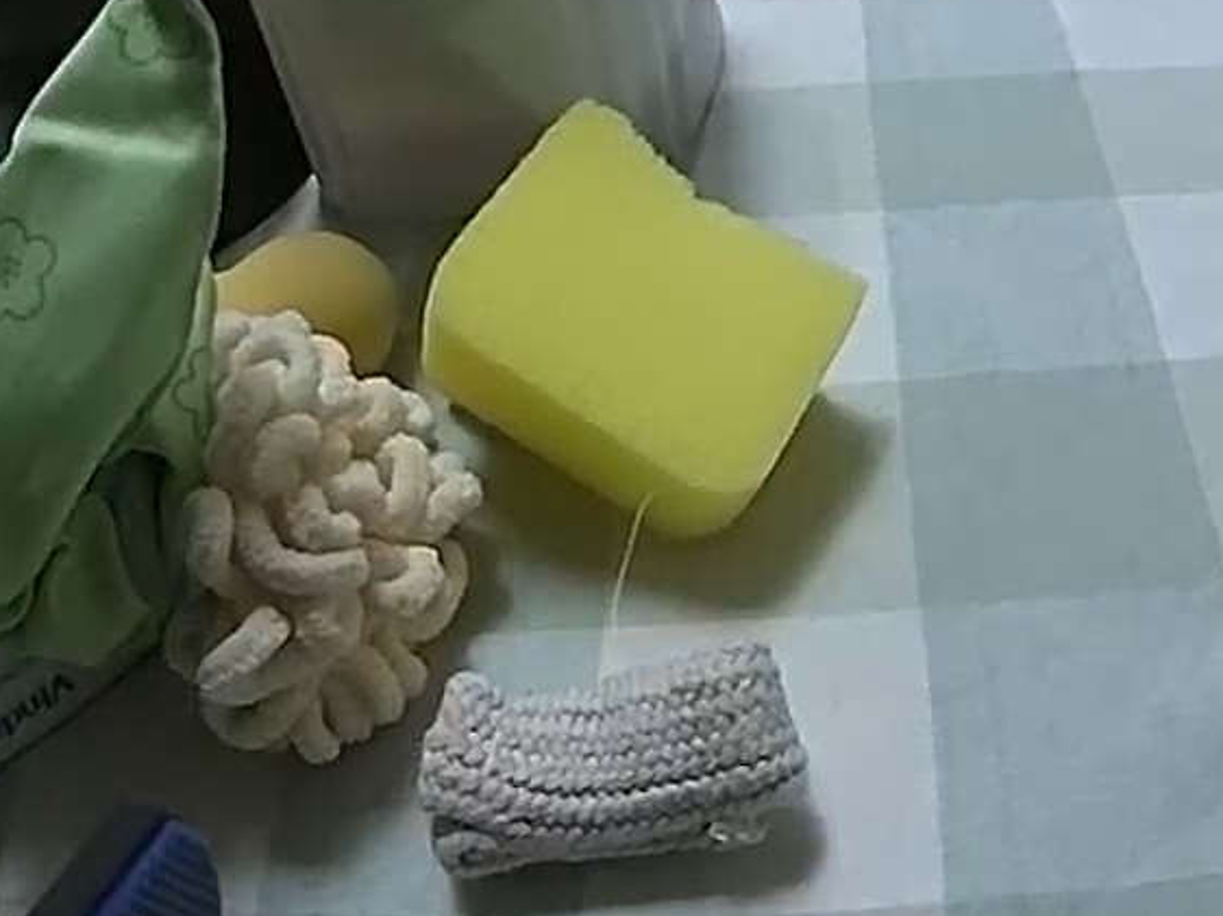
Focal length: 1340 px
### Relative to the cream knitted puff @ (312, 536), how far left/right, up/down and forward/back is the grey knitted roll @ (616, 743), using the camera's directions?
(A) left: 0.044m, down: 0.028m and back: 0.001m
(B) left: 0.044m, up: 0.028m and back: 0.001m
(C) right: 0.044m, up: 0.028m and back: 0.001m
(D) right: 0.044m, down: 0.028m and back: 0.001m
D

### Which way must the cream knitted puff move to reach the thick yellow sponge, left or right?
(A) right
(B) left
A

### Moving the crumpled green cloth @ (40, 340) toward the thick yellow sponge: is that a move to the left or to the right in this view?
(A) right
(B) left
A

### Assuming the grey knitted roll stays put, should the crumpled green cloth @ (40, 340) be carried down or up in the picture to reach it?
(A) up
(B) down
B

